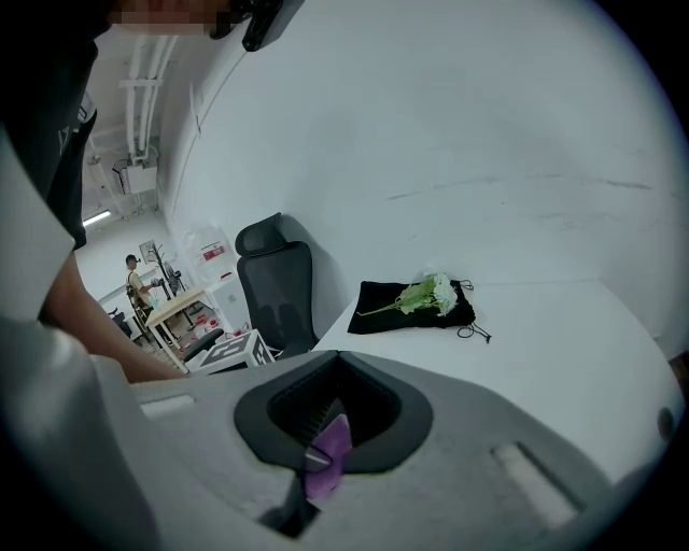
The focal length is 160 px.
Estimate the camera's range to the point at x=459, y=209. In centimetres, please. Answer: 37.3
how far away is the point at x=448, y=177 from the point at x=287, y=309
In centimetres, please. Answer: 80.2
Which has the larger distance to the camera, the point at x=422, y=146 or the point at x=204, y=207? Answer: point at x=204, y=207
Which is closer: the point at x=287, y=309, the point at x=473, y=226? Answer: point at x=473, y=226
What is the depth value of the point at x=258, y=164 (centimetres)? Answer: 64.7
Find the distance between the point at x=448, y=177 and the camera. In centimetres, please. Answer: 35.1
